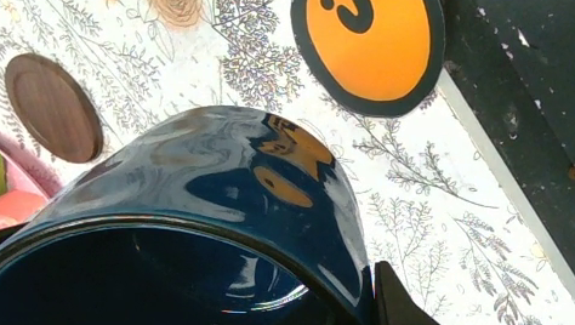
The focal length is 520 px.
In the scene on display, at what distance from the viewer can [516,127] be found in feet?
0.792

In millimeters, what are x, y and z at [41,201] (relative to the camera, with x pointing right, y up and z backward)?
(-222, -38, -517)

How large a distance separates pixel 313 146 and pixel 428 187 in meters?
0.149

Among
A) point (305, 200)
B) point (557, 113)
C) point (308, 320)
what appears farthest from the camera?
point (557, 113)

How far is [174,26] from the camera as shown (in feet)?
1.082

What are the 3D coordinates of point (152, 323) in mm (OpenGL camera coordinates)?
(-39, -48, -160)

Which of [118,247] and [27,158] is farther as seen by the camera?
[27,158]

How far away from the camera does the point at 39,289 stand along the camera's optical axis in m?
0.129

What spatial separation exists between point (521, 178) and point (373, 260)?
0.394 ft

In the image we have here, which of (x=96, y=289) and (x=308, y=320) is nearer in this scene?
(x=308, y=320)

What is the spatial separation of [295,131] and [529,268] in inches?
7.50

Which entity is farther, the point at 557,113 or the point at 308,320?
the point at 557,113

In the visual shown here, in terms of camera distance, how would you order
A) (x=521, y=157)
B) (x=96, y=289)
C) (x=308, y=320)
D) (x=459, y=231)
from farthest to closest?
(x=459, y=231), (x=521, y=157), (x=96, y=289), (x=308, y=320)

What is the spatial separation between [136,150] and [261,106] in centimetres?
19.9

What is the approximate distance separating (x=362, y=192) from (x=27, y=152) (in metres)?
0.330

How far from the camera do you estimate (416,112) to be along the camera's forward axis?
268mm

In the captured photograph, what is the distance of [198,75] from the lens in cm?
34.0

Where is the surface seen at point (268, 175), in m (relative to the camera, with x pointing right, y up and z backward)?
(-0.004, -0.003, -0.119)

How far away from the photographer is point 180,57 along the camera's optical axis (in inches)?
13.41

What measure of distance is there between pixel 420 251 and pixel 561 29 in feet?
0.514

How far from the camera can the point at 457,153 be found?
0.266 m

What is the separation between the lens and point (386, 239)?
1.061 ft

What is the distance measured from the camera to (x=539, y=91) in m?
0.227
